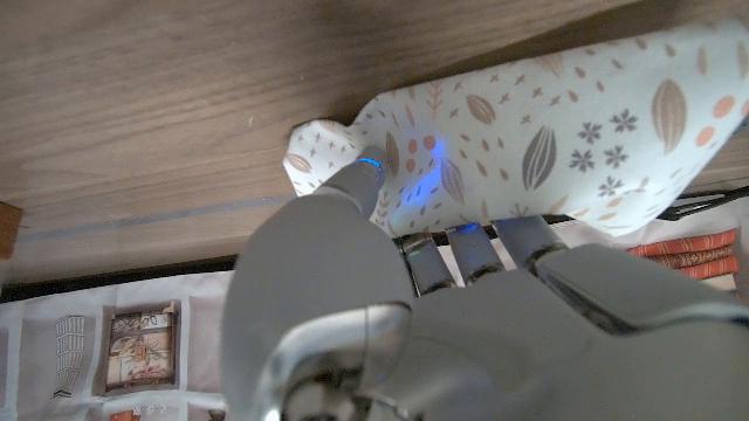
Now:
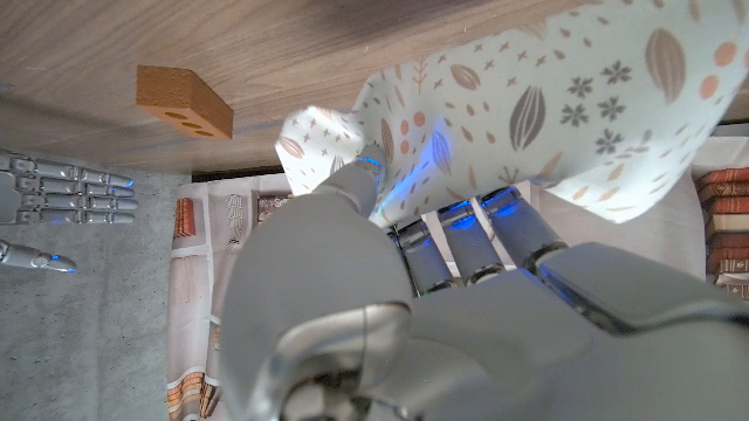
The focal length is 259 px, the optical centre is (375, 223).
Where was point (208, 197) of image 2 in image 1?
[23, 324]
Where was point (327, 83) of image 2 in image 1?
[191, 170]
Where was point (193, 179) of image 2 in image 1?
[5, 297]
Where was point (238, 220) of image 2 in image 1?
[74, 356]
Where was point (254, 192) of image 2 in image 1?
[108, 309]
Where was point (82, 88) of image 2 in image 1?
out of view
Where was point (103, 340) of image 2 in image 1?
out of view
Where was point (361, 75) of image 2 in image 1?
[247, 159]
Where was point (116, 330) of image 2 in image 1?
out of view
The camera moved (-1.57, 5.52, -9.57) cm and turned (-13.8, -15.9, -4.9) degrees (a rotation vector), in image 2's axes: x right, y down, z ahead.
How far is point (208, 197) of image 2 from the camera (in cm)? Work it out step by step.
Same point in image 1: (23, 324)
Lens distortion: small, but non-square pixels can throw off triangulation
Estimated depth ≈ 80.3 cm
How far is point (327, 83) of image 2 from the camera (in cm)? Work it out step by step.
Same point in image 1: (191, 170)
Lens distortion: small, but non-square pixels can throw off triangulation
Estimated depth ≈ 28.7 cm
